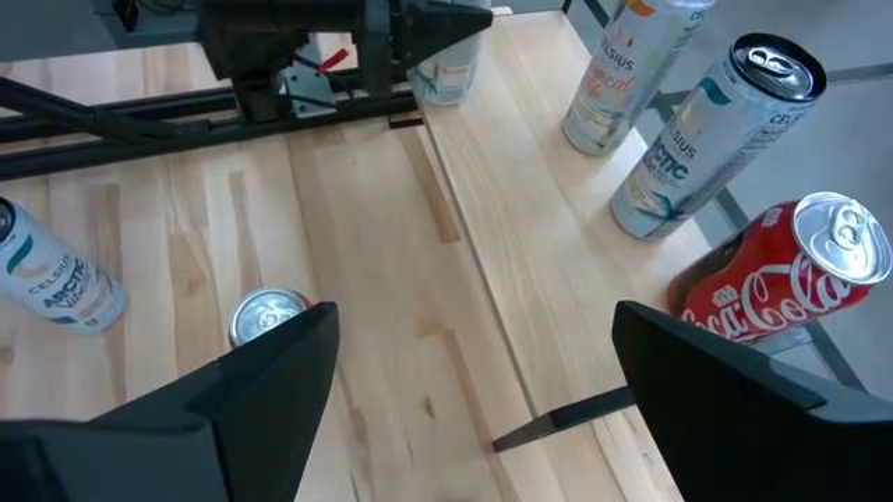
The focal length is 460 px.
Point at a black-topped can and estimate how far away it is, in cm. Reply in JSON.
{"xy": [758, 91], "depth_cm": 24.0}
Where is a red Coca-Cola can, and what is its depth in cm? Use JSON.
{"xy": [804, 262], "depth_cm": 23.5}
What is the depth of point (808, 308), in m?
0.245
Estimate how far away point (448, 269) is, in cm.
50.2
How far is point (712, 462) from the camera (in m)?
0.075
